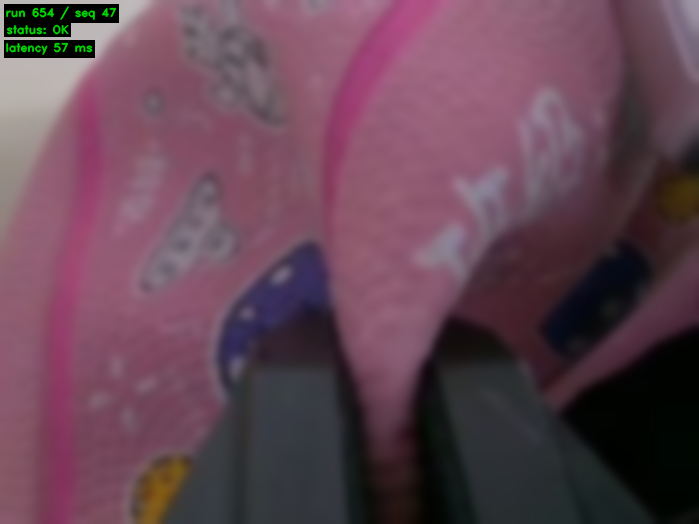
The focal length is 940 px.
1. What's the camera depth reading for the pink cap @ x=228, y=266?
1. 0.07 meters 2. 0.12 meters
2
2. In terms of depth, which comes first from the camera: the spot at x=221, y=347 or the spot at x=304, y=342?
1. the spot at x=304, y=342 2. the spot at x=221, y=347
1
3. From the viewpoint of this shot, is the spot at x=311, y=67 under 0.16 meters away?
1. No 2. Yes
2
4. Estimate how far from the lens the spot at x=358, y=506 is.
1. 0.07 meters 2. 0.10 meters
1
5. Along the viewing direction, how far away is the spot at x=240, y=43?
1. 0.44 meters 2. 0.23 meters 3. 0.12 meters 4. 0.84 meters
3
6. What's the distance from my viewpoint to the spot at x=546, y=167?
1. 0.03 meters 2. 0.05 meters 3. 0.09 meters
3
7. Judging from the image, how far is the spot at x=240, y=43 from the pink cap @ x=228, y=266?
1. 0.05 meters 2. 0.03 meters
2
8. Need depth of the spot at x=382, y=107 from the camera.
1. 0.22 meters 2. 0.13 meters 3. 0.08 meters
3
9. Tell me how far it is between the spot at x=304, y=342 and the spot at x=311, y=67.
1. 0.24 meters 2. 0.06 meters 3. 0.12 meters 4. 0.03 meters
4
